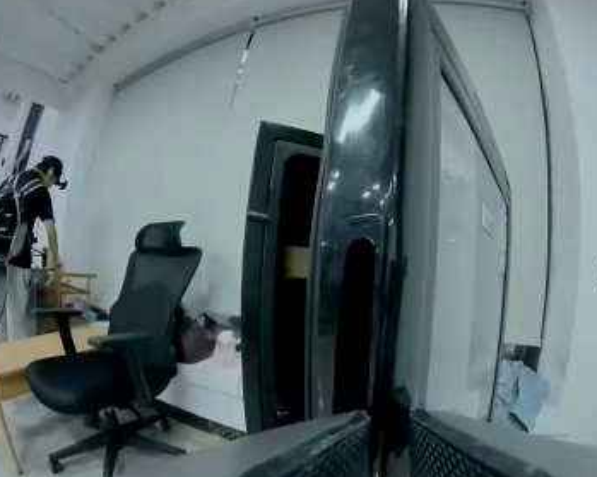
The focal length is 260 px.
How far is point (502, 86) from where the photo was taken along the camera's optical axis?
0.949m

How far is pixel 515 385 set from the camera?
2.240ft

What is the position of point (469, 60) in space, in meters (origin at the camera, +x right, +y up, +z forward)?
(0.789, 0.978, 1.038)

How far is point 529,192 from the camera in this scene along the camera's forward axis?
0.846 m

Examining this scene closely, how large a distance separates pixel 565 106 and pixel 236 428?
2140 mm

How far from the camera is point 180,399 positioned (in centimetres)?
128.6

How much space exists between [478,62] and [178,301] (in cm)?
185.5

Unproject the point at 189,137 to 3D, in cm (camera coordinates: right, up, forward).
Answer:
(-74.9, 67.2, 177.6)

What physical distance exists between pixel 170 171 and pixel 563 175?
2236 mm

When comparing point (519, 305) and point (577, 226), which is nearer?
point (577, 226)

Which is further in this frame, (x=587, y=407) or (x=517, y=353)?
(x=517, y=353)

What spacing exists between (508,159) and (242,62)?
1.728 metres

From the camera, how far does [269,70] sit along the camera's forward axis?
1559 mm

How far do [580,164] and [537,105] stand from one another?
46.0 cm

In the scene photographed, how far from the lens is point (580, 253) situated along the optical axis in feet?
1.860

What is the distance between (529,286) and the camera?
801 millimetres

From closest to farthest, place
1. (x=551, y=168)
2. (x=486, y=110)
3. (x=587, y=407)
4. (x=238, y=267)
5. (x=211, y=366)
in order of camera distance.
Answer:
1. (x=587, y=407)
2. (x=551, y=168)
3. (x=486, y=110)
4. (x=211, y=366)
5. (x=238, y=267)

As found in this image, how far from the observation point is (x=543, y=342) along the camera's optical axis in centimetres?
72.5

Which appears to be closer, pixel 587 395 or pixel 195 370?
pixel 587 395

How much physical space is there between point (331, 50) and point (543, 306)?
1774mm

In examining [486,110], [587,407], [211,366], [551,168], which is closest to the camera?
[587,407]

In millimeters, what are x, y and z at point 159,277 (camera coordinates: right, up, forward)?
(-687, -172, 1284)

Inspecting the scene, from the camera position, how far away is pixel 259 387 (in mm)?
265
